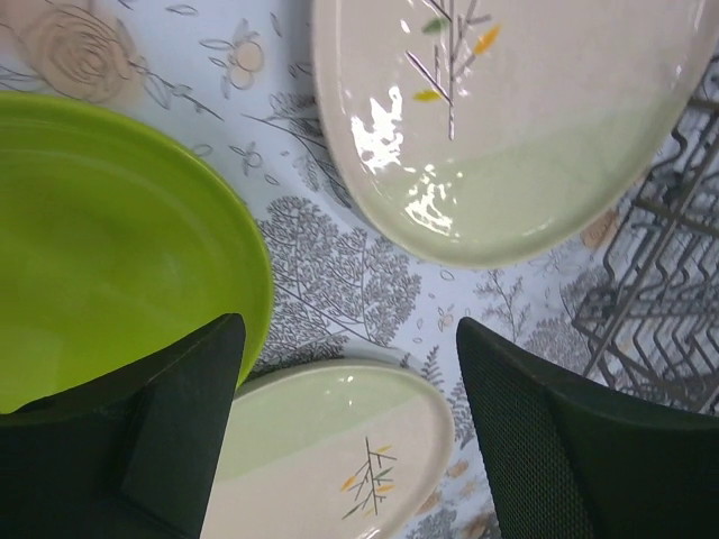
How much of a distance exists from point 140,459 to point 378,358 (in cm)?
18.0

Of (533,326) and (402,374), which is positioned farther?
(533,326)

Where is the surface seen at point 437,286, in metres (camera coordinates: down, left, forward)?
(0.007, -0.048, 0.243)

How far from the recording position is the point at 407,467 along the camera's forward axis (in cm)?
30.4

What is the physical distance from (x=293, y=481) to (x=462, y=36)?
0.248m

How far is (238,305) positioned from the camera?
0.187m

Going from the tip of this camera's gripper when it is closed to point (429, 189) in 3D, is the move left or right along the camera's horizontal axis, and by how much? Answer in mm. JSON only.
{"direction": "right", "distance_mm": 37}

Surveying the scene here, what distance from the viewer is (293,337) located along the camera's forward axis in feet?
0.723

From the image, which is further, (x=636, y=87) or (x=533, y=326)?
(x=533, y=326)

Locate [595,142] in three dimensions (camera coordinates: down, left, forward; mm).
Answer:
(-68, -128, 227)

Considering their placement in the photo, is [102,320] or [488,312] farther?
[488,312]

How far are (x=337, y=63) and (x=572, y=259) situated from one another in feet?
0.657

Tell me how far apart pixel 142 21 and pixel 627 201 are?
10.73 inches

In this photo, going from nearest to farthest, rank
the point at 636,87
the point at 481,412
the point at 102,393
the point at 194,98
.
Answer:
the point at 102,393 → the point at 481,412 → the point at 194,98 → the point at 636,87

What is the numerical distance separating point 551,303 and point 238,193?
0.219 m

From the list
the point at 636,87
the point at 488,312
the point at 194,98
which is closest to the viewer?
the point at 194,98

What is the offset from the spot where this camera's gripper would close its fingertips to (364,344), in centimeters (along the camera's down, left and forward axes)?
(2.1, -0.9, 9.2)

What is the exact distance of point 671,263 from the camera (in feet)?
1.050

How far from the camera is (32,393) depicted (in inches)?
6.88

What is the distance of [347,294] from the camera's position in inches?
8.69

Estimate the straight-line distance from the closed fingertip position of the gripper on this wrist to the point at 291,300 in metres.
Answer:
0.066

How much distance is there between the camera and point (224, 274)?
0.179m

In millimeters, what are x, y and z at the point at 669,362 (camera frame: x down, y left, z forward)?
(82, -296, 405)

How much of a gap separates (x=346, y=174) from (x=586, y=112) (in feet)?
0.433

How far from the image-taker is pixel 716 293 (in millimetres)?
372

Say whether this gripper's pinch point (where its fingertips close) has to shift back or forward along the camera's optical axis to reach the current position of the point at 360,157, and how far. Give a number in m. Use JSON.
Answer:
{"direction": "forward", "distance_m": 0.029}

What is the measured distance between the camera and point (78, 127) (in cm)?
13.1
